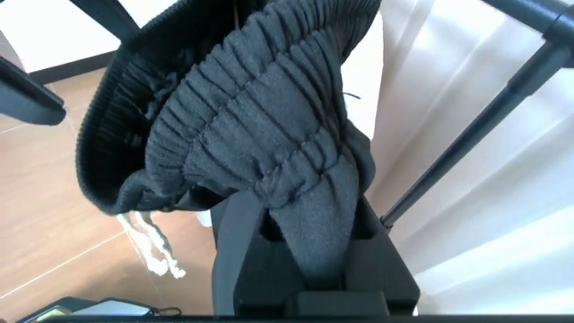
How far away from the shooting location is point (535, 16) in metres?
0.20

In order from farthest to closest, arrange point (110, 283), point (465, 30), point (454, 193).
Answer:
point (110, 283) → point (454, 193) → point (465, 30)

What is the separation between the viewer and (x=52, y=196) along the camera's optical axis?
4.016 feet

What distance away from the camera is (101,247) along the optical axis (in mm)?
1140

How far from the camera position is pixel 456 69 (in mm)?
663

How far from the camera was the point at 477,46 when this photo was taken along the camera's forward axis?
61.0 centimetres

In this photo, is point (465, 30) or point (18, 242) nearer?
point (465, 30)

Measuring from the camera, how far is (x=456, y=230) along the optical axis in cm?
84.6

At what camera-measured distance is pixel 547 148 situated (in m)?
0.58

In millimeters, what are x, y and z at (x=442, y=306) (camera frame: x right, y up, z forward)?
(564, -525, 1015)

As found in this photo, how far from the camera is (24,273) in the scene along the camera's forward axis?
104.5 centimetres

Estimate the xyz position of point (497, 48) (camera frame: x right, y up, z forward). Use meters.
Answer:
(0.436, 0.229, 0.581)

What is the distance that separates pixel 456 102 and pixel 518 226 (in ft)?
1.10

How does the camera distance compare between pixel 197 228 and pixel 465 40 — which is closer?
pixel 465 40

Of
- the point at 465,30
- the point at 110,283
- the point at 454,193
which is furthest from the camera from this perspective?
the point at 110,283

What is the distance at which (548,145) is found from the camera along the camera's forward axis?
57.5 cm

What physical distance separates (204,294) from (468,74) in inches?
44.23

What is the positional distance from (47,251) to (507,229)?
5.080 ft

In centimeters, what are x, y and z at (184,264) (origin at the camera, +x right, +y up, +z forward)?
(-40.8, -42.1, 115.2)

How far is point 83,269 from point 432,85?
134.8cm

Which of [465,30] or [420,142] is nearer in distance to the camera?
[465,30]

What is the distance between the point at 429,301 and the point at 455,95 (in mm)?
789

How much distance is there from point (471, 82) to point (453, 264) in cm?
57.6
